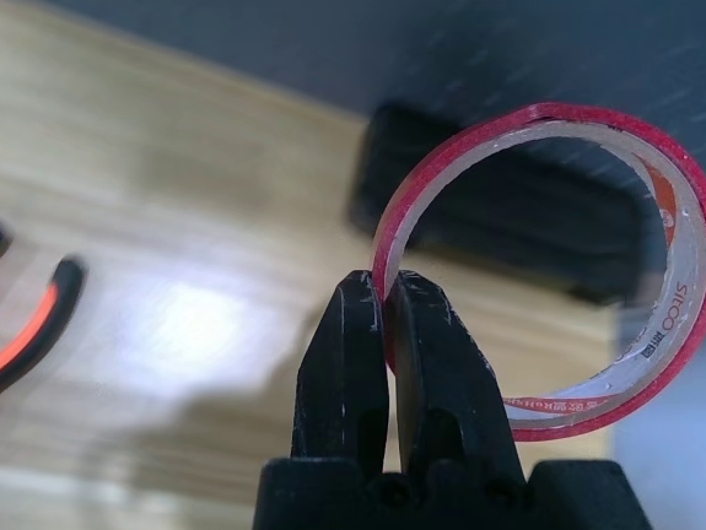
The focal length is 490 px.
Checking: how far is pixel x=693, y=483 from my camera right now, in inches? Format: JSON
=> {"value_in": 23.2}
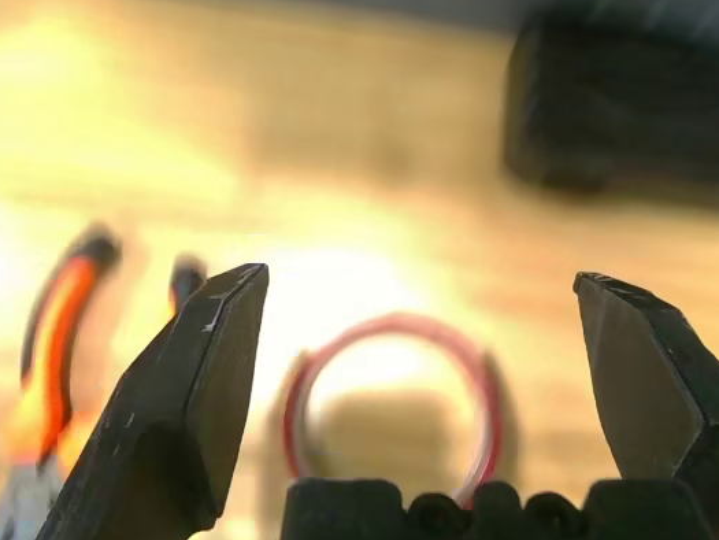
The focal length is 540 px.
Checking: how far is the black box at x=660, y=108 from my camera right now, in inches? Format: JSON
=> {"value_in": 9.1}
